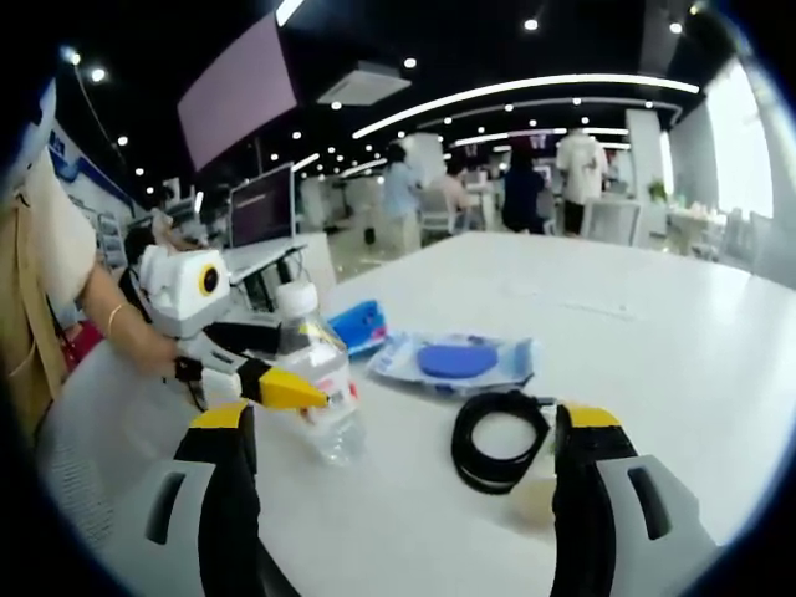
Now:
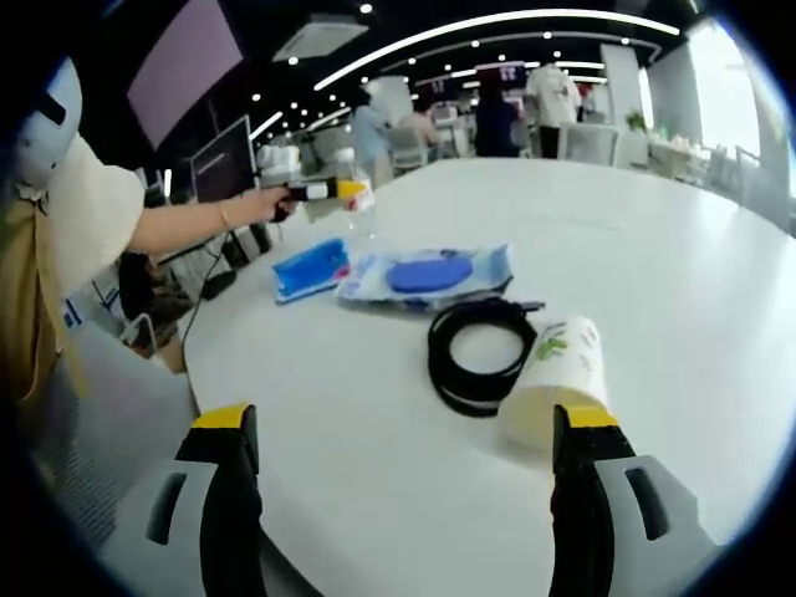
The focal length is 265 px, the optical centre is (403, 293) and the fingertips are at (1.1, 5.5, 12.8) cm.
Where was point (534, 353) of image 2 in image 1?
[547, 449]
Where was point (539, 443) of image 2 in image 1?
[544, 520]
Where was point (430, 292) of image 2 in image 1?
[458, 380]
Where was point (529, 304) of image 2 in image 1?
[545, 399]
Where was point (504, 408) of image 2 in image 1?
[516, 491]
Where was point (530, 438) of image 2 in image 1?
[539, 516]
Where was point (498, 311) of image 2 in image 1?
[517, 403]
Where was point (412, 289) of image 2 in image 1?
[441, 373]
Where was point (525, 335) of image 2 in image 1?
[539, 427]
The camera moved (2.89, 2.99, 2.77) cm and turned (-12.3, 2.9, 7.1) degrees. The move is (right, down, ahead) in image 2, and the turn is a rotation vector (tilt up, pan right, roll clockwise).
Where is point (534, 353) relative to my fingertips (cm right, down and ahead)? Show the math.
Same point in image 1: (547, 449)
Lens distortion: too large to triangulate
Depth ≈ 15.0 cm
Right of the camera ≈ 8.3 cm
Down from the camera ≈ 3.8 cm
From the fingertips = (right, down, depth) - fingertips = (8.3, 3.8, 15.0) - (1.1, 5.5, 12.8) = (7.2, -1.7, 2.2) cm
Between the fingers? no
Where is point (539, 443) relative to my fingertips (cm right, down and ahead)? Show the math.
Same point in image 1: (544, 520)
Lens distortion: too large to triangulate
Depth ≈ 13.4 cm
Right of the camera ≈ 8.7 cm
Down from the camera ≈ 9.7 cm
From the fingertips = (right, down, depth) - fingertips = (8.7, 9.7, 13.4) - (1.1, 5.5, 12.8) = (7.6, 4.2, 0.6) cm
Between the fingers? no
